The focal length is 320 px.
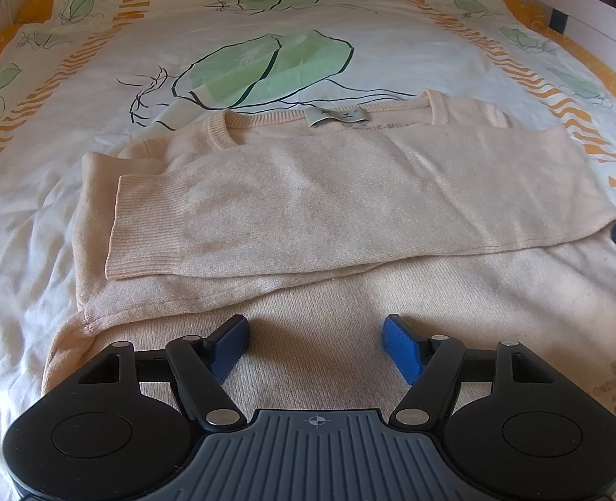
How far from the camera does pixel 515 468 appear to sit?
0.039 meters

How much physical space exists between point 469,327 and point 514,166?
141mm

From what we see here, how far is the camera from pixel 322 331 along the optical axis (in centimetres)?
13.6

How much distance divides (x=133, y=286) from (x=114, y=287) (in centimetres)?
1.1

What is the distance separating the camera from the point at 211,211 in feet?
0.572

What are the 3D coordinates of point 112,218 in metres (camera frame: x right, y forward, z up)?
(-0.114, 0.162, 0.019)

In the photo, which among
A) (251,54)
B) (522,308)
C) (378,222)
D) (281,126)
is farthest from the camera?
(251,54)

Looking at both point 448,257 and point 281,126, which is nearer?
point 448,257

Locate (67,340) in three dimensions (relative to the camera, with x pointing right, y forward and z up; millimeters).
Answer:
(-119, 121, -44)

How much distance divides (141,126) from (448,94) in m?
0.314

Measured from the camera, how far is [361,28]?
449 mm

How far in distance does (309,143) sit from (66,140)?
0.271m

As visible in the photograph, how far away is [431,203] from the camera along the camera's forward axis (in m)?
0.175

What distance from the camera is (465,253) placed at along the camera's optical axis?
0.155m

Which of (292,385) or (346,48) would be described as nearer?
(292,385)

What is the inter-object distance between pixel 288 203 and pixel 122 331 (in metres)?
0.111

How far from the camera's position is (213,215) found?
0.173m

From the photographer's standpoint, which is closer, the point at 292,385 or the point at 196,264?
the point at 292,385

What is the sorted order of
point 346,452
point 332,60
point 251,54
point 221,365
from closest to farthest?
point 346,452 < point 221,365 < point 332,60 < point 251,54

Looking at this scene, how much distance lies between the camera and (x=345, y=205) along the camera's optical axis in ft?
0.575

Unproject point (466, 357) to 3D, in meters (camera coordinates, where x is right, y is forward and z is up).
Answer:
(0.049, 0.087, -0.033)

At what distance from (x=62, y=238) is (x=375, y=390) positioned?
8.49 inches

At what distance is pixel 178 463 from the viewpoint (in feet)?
0.150
